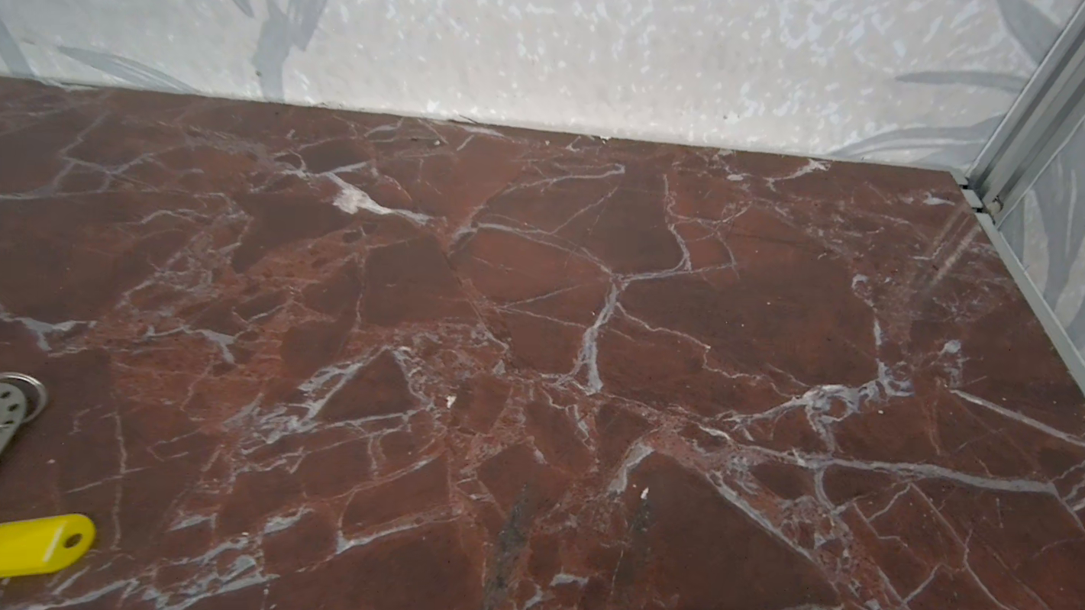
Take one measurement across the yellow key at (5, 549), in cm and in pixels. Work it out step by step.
True size ≈ 2.1 cm
Endpoints: (2, 523), (10, 578)
Size in the image = √((10 - 2)² + (578 - 523)²) = 56 px
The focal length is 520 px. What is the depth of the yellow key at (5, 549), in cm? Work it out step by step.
Depth = focal length · true size / size in the image = 520 · 2.1 / 56 = 19.5 cm
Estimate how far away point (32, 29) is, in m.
0.40
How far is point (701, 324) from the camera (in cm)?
29.5
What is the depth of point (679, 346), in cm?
28.5
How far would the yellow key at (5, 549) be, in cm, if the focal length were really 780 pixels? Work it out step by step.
Depth = focal length · true size / size in the image = 780 · 2.1 / 56 = 29.2 cm
